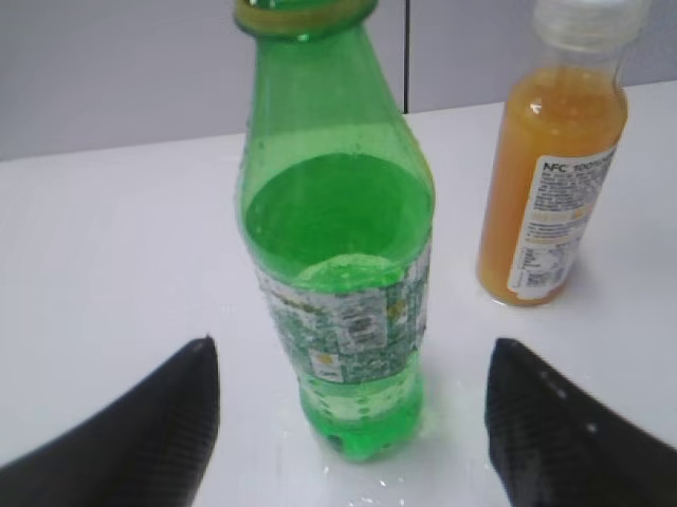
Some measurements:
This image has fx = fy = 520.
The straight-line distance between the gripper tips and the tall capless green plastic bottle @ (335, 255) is 39 millimeters.
